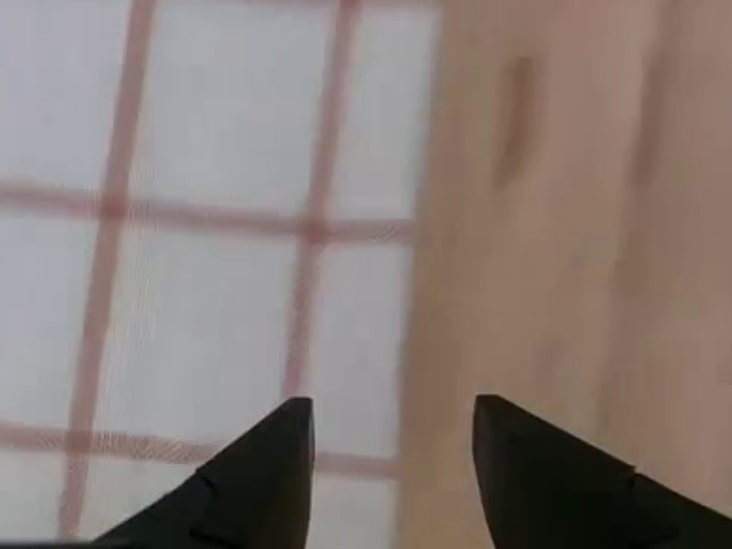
How far to the side of the end effector does the cloth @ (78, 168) lie?
A: 8 cm to the left B: 8 cm to the right
=> A: 8 cm to the left
fingertips to the cloth, forward component along the gripper's axis only?
A: 4 cm B: 13 cm C: 7 cm
=> C: 7 cm
